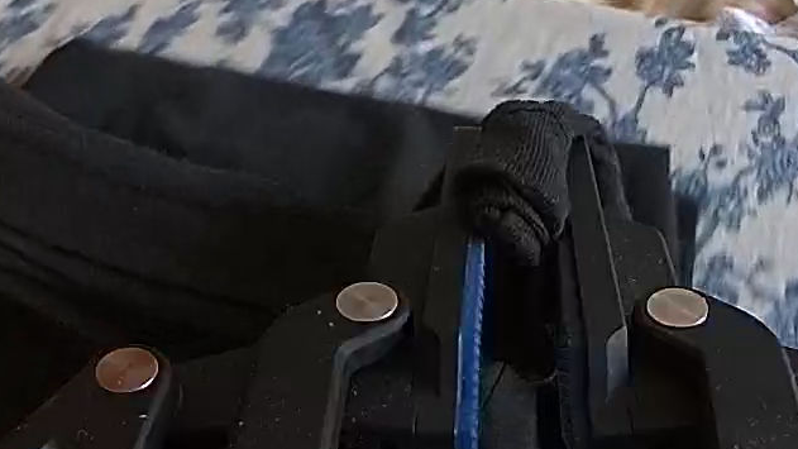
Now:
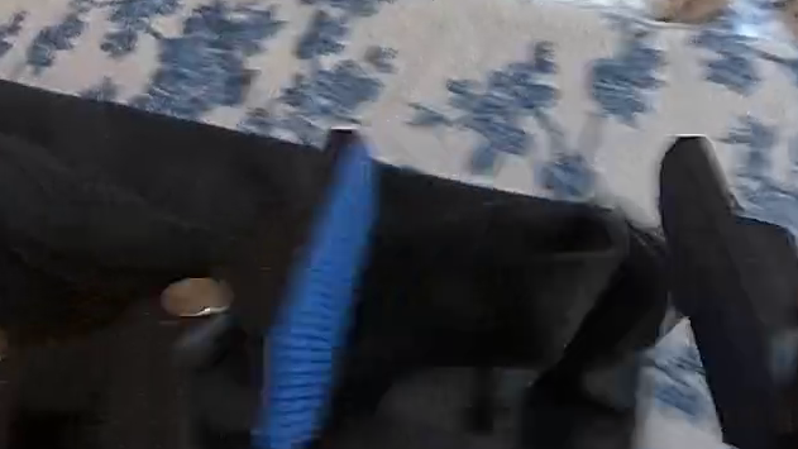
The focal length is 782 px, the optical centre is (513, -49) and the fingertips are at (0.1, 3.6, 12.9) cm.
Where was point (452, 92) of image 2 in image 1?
[526, 70]
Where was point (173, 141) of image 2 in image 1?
[298, 97]
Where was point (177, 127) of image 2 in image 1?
[301, 89]
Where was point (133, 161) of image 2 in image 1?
[258, 115]
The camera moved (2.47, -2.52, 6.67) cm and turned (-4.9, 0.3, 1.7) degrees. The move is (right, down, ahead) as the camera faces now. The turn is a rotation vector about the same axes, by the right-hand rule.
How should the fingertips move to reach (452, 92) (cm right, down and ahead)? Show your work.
Match in image 1: (526, 70)
Lens distortion: small
With the camera's turn undone = (526, 70) rotated by (4.9, -0.3, -1.7) degrees = (524, 2)
Shift in y = 2 - 92 = -90 px
Pixels from centre = 2 - (-49) = 51 px
Depth = (focal length · move down - pixels from centre · move ahead) / shift = (782 · (-2.52) - 51 · 6.67) / (-90) = (-1970.64 - 340.17) / (-90) = -2310.81 / (-90) = 25.7 cm
Right of the camera = (x - centre x) · depth / focal length = (452 - 513) · 25.7 / 782 = -2.0 cm
Down from the camera = (y - centre y) · depth / focal length = (92 - (-49)) · 25.7 / 782 = 4.6 cm
From the fingertips = (right, down, depth) - fingertips = (-2.0, 4.6, 25.7) - (0.1, 3.6, 12.9) = (-2.1, 1.0, 12.8) cm
Would the fingertips close on that exact spot? no
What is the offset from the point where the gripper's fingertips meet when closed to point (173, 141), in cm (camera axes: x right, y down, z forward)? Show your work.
Match in image 1: (298, 97)
Lens distortion: too large to triangulate
Estimated depth ≈ 21.7 cm
Right of the camera ≈ -10.3 cm
Down from the camera ≈ 5.8 cm
From the fingertips = (right, down, depth) - fingertips = (-10.3, 5.8, 21.7) - (0.1, 3.6, 12.9) = (-10.4, 2.2, 8.8) cm
Would the fingertips close on that exact spot? no
